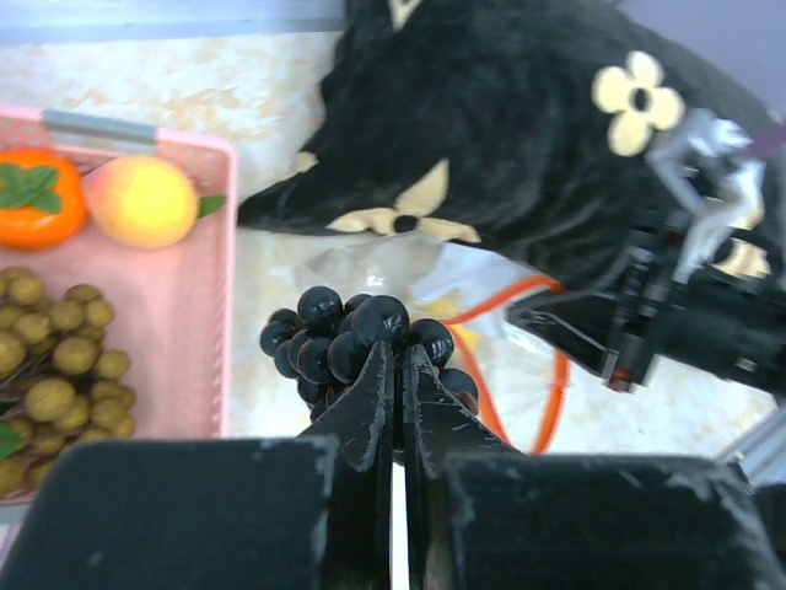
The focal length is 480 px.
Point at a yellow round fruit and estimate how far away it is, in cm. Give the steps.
Position in the image: (143, 199)
Edge pixels: (140, 155), (140, 247)
Size in pixels = 247 - 155 = 92 px
True size ≈ 7.6 cm
Depth = focal length * true size / size in pixels = 480 * 7.6 / 92 = 39.7 cm
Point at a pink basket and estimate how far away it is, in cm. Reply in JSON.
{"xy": [170, 294], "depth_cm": 44.7}
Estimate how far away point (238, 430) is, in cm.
43.8
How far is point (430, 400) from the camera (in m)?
0.099
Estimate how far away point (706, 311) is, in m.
0.259
